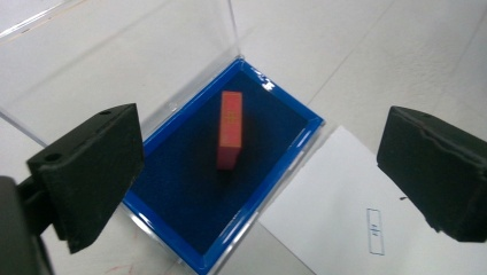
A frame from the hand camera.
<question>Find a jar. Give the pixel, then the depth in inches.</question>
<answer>not in view</answer>
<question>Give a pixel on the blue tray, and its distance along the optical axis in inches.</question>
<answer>x=172, y=189, 6.0 inches</answer>
